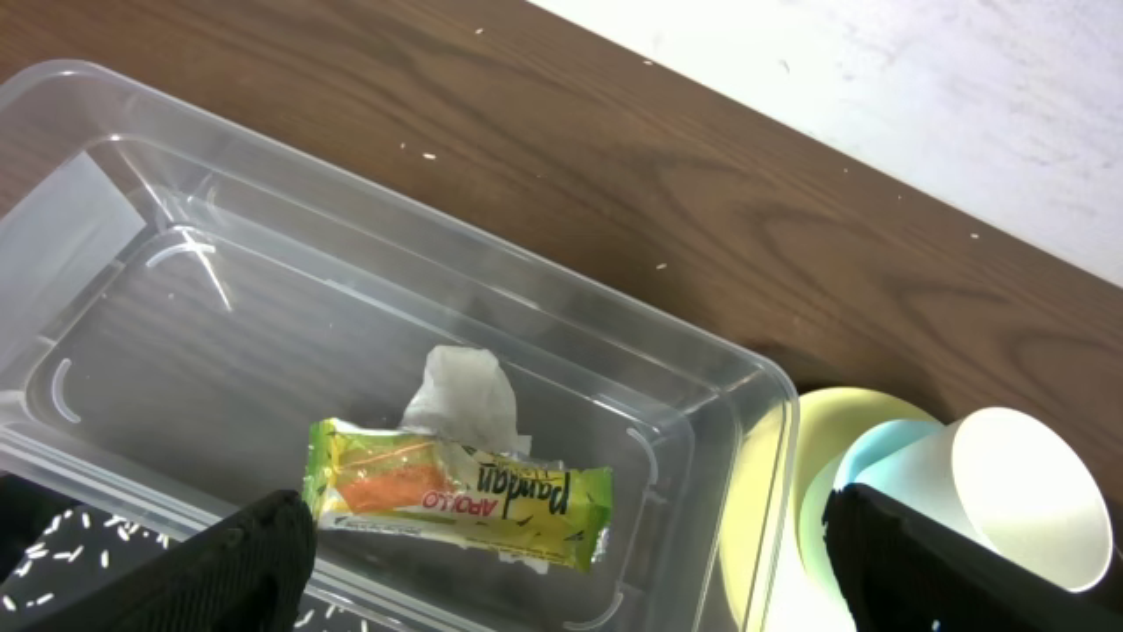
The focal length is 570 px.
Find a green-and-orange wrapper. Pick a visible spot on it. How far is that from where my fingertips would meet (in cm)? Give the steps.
Where the fingertips would meet: pixel (560, 519), depth ≈ 9.5 cm
Green-and-orange wrapper: pixel (395, 481), depth ≈ 24.2 cm
Forward = object depth − fingertip depth = 24.2 − 9.5 = 14.7 cm
Right of the fingertips ≈ -7.2 cm
Down from the fingertips ≈ 3.6 cm
Distance = √(forward² + right² + down²) = √(14.7² + (-7.2)² + 3.6²) = 16.8 cm
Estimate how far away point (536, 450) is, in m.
0.294
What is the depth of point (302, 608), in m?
0.246
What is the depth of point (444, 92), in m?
0.385
